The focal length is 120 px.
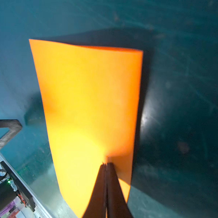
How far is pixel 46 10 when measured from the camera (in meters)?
0.074

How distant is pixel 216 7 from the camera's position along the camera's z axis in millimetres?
39

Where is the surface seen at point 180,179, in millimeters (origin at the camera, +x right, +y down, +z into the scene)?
(38, 36, 70)

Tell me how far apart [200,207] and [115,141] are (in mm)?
54

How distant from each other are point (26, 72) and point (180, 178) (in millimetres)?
146

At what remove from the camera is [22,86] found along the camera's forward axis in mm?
133

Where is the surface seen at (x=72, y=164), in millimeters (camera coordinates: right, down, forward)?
(-38, 53, 128)

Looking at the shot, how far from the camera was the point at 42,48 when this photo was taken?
0.087 m

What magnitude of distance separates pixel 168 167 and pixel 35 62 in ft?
0.392

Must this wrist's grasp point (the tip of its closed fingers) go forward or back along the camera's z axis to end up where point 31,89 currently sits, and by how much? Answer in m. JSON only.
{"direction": "forward", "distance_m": 0.026}

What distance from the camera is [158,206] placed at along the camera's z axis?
3.42 inches

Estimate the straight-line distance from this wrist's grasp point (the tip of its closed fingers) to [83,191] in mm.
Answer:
59

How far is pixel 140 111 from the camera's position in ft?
0.219

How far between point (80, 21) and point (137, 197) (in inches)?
4.61

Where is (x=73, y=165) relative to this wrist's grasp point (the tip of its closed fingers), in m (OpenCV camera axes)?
(-0.033, 0.011, 0.033)

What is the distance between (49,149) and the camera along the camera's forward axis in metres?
0.157

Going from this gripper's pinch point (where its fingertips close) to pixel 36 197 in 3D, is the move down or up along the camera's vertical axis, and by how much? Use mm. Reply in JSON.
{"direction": "down", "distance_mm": 165}

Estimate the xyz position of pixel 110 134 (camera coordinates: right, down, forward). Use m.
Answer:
(0.001, 0.015, 0.081)

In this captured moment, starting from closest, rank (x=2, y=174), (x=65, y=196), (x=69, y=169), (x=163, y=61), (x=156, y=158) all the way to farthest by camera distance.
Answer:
(x=163, y=61), (x=156, y=158), (x=69, y=169), (x=65, y=196), (x=2, y=174)

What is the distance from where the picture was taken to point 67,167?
13.9 centimetres

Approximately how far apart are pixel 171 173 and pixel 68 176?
119 mm

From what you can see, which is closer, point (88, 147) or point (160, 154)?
point (160, 154)

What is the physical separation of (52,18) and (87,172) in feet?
0.389

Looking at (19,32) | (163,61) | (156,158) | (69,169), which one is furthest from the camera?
(69,169)

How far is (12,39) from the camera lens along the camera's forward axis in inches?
4.29

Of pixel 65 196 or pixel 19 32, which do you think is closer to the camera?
pixel 19 32

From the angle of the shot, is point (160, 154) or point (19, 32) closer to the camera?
point (160, 154)
